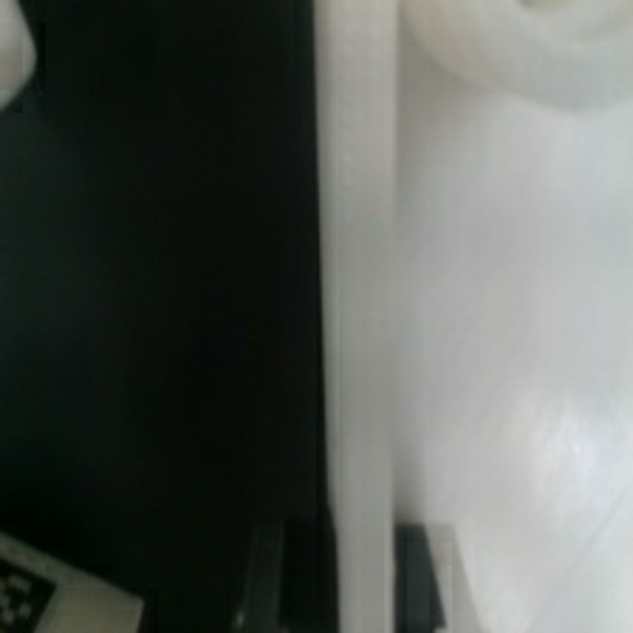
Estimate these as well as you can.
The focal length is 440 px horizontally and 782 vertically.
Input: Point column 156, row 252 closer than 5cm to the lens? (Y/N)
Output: N.
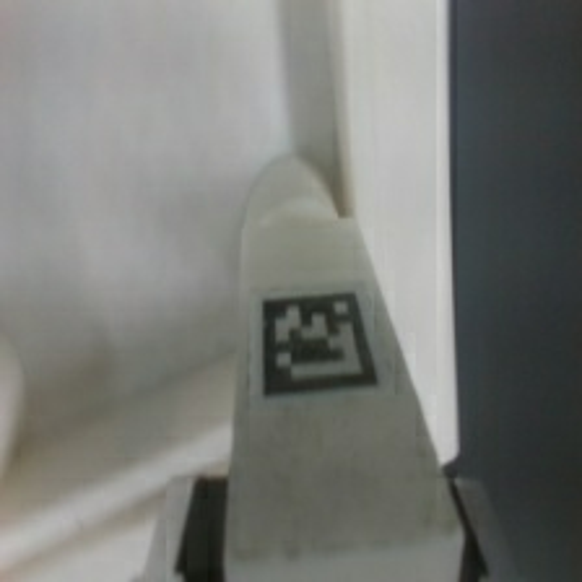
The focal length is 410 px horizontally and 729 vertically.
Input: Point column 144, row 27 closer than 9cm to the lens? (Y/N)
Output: N.
